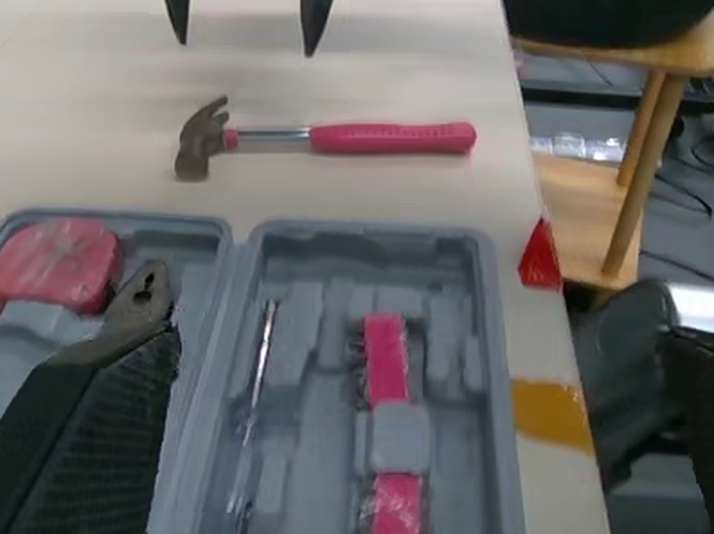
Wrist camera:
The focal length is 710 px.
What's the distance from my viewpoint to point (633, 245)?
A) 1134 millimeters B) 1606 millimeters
A
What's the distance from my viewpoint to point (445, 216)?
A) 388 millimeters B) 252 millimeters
A
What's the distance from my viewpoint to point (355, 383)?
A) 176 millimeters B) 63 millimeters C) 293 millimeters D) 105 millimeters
C
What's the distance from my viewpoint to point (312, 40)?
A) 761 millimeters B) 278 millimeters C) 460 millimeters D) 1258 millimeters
C
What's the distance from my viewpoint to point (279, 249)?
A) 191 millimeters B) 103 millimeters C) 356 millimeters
C
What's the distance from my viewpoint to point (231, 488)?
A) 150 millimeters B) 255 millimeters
B
